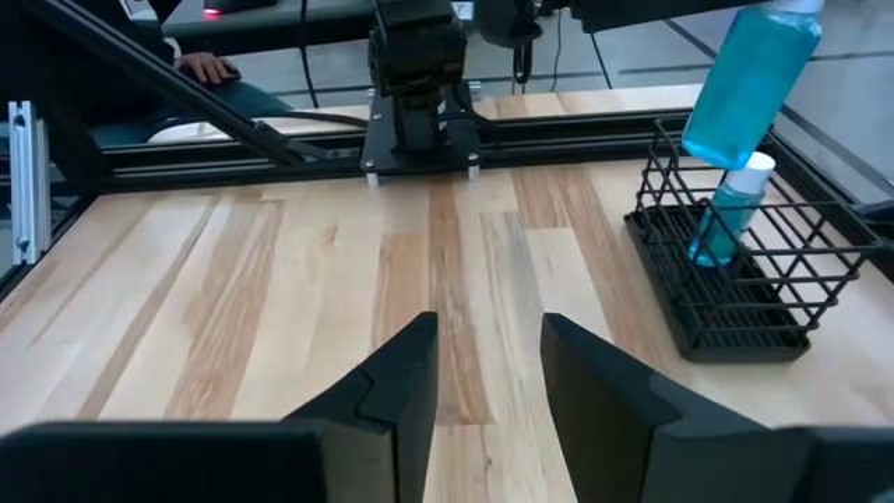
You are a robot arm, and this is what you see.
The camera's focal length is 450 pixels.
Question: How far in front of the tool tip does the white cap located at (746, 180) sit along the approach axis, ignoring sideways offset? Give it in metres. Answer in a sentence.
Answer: Moving straight along its axis, the tool tip reaches the level of the white cap located at (746, 180) after 0.198 m.

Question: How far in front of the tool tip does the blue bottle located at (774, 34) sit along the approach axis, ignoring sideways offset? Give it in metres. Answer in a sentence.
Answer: Moving straight along its axis, the tool tip reaches the level of the blue bottle located at (774, 34) after 0.108 m.

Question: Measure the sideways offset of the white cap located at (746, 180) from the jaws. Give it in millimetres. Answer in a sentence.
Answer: The lateral offset of the white cap located at (746, 180) from the gripper fingertips is 187 mm to the right.

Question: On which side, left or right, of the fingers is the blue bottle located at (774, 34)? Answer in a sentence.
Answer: From the hand's current position, the blue bottle located at (774, 34) is to the right.

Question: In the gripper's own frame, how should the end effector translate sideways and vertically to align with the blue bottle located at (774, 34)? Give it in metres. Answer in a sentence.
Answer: To line the gripper up with the blue bottle located at (774, 34) in its own frame, it should move 0.124 m to the right and 0.075 m up.

